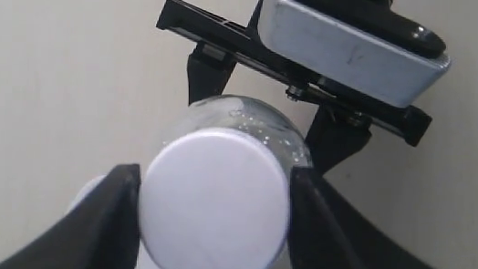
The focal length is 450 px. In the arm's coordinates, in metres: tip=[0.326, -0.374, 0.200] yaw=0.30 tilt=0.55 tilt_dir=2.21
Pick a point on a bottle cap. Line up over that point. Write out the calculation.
Bottle cap: pixel (217, 210)
Going straight down, the gripper lands at: (220, 200)
Offset right in the picture ≈ 0.002 m
Offset up in the picture ≈ -0.002 m
Picture right, in the arm's axes = (cos(yaw), sin(yaw)) = (cos(0.30), sin(0.30)) = (0.955, 0.296)
Picture up, in the arm's axes = (-sin(yaw), cos(yaw)) = (-0.296, 0.955)
Move = offset right × picture right + offset up × picture up = 0.002 × (0.955, 0.296) + (-0.002) × (-0.296, 0.955) = (0.003, -0.001) m
Target = tip + move = (0.326, -0.374) + (0.003, -0.001) = (0.329, -0.375) m
Length of the move = √(0.003² + (-0.001)²) = 0.003 m
Already lined up (within 0.02 m)? 0.003 < 0.02, so yes
